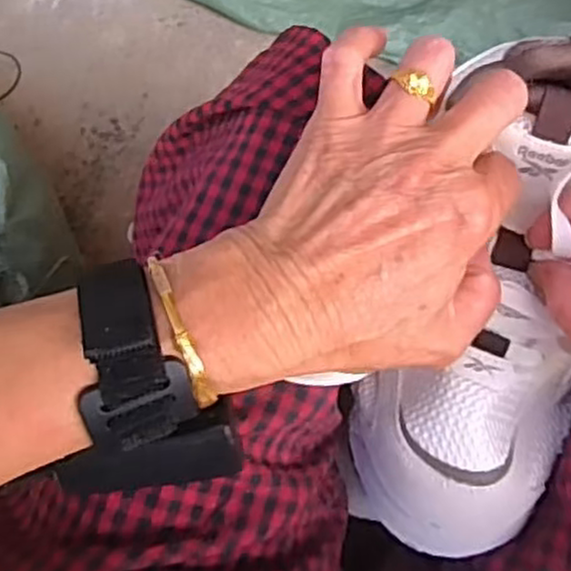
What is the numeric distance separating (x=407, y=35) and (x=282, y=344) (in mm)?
677

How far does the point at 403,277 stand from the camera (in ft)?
0.854

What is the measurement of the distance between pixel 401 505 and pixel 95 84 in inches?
25.42

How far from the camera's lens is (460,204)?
0.832 feet

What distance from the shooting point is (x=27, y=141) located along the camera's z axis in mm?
804

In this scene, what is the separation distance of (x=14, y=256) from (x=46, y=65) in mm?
423

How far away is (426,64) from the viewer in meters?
0.260

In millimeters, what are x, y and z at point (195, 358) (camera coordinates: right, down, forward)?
(-30, 22, 241)

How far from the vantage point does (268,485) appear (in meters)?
0.332

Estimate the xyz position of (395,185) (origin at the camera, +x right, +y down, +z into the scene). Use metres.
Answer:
(0.039, -0.037, 0.255)

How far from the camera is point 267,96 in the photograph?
330 millimetres

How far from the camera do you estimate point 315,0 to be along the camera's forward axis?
82.9 cm

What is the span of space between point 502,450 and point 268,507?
0.343 feet

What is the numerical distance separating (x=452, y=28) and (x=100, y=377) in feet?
2.390

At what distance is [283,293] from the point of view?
0.823 ft

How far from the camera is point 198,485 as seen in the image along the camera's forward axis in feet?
1.075

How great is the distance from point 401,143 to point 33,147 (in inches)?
25.71

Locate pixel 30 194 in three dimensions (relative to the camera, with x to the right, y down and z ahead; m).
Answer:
(-0.196, -0.070, 0.525)
